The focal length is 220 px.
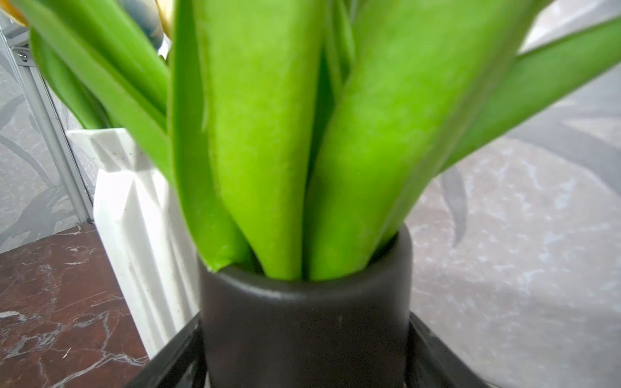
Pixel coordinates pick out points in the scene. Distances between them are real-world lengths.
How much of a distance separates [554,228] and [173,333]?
0.311 meters

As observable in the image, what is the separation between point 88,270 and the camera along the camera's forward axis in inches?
15.56

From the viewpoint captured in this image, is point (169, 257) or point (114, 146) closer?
point (114, 146)

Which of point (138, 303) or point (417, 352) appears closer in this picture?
point (417, 352)

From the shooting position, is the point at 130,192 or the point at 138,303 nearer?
the point at 130,192

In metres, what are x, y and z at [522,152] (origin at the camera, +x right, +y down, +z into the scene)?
(0.174, -0.032, 0.172)

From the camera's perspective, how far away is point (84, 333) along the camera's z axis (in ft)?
0.928

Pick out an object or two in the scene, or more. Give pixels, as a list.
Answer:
- black vase (306,319)

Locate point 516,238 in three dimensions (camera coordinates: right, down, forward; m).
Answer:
(0.187, 0.035, 0.191)

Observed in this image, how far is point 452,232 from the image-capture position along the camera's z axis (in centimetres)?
21.3

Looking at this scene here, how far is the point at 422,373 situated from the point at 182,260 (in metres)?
0.148

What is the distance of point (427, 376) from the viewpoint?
0.069m

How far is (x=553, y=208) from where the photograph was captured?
17.3 cm

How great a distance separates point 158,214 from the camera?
138 millimetres

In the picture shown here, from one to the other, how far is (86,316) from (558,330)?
1.797 ft

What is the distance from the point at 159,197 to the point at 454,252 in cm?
26.0

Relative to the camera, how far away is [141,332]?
0.572 feet

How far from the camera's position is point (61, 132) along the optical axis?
53.7cm
